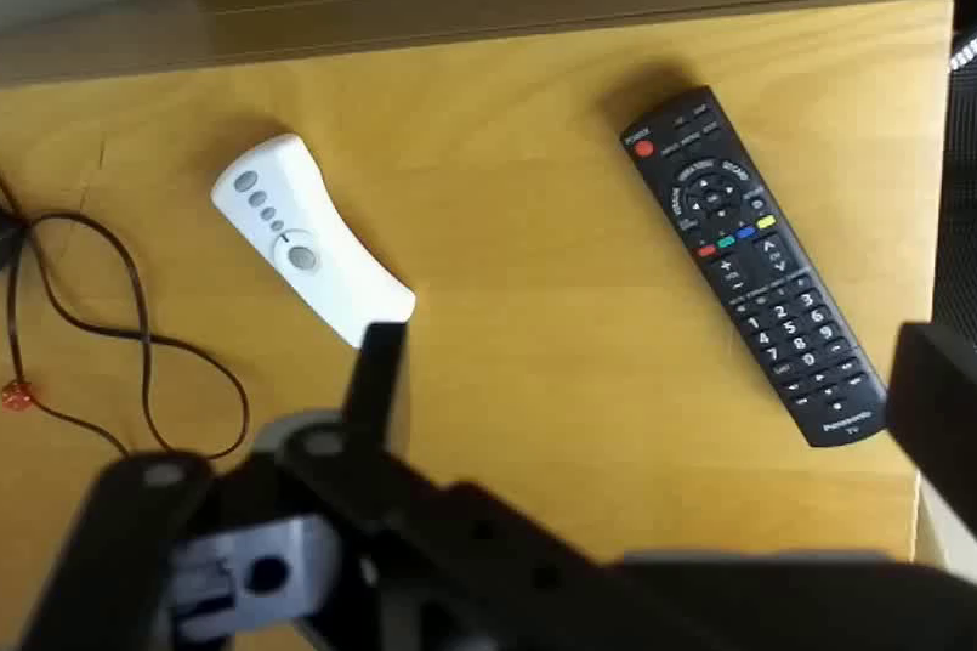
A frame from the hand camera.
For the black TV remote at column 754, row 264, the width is 1.9 in.
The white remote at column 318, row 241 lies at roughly 19.4 in from the camera.
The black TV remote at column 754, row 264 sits 17.9 in from the camera.
